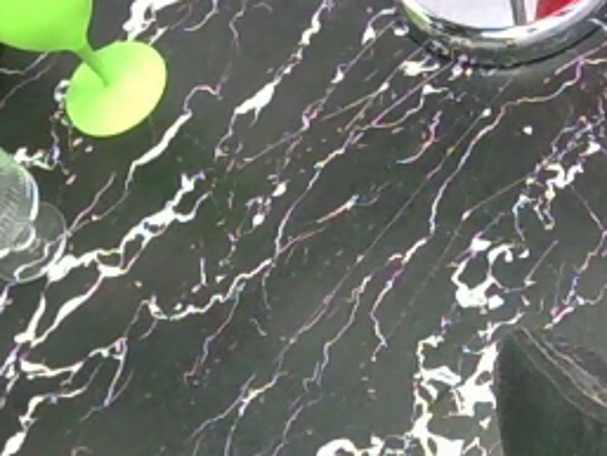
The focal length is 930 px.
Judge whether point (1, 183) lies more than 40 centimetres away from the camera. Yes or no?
Yes
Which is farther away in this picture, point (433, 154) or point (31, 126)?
Point (31, 126)
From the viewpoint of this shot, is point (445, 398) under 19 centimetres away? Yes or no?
No
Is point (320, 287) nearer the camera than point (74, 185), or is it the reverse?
Point (320, 287)
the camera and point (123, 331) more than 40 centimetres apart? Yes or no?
Yes
